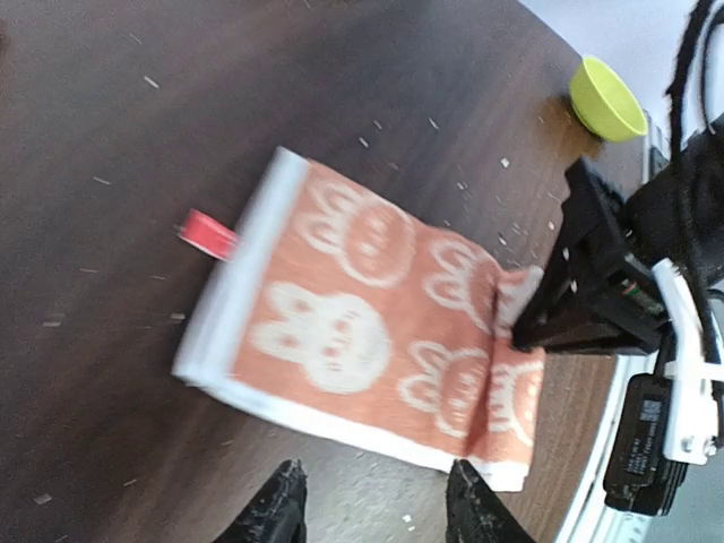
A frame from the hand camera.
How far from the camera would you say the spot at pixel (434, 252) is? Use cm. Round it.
22 centimeters

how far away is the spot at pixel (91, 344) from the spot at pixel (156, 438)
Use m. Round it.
0.06 meters

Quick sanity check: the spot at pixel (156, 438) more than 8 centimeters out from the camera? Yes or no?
yes

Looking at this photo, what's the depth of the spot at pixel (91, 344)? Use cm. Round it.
15 centimeters

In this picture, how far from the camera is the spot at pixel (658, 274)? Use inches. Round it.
5 inches

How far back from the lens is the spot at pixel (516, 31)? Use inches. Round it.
16 inches

